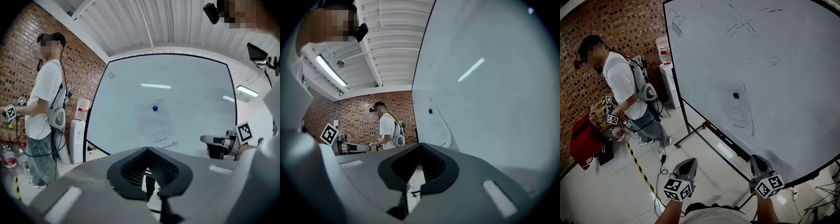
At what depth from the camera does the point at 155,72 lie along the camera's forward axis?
43.9cm

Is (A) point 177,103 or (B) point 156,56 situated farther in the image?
(B) point 156,56

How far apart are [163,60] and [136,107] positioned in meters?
0.40

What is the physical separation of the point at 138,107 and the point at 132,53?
169.4cm

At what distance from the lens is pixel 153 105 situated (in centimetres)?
41.5

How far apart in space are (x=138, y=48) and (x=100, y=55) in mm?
1103

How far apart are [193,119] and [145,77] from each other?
15.76 inches

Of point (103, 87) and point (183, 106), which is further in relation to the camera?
point (103, 87)

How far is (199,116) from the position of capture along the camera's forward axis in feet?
1.06

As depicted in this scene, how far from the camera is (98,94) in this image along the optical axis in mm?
577

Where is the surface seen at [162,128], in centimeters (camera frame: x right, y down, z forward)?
(12.8, 9.3, 38.2)

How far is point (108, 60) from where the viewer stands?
177.0 centimetres

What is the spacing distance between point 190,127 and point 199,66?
1.383 feet

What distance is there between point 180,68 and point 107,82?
0.59 meters

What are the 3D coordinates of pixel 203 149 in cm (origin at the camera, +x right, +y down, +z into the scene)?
(35.0, 21.4, 28.6)

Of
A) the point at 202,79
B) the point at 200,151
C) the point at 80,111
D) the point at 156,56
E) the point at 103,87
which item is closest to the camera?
the point at 200,151

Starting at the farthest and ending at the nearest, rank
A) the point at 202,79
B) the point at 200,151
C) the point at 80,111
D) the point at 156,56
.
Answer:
the point at 80,111
the point at 156,56
the point at 202,79
the point at 200,151

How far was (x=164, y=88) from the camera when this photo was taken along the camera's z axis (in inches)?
16.05

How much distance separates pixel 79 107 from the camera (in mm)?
1742

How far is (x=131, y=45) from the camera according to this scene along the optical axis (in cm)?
133.2

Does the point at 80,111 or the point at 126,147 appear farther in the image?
the point at 80,111

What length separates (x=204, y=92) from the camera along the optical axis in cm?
32.6

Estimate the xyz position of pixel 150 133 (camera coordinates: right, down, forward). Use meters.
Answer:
(0.058, 0.128, 0.398)
